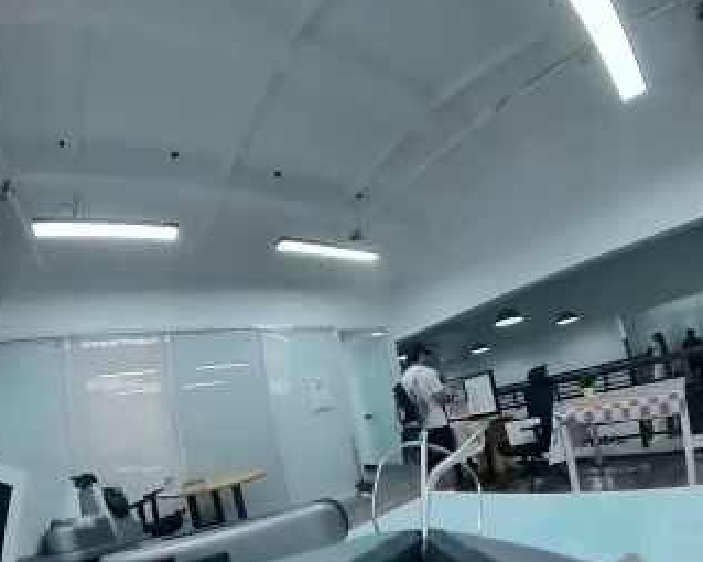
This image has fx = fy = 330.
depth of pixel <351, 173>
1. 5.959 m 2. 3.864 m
2. 3.864 m
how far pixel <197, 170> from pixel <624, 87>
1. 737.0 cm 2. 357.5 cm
2. 357.5 cm
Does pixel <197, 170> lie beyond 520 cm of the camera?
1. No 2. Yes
1. No
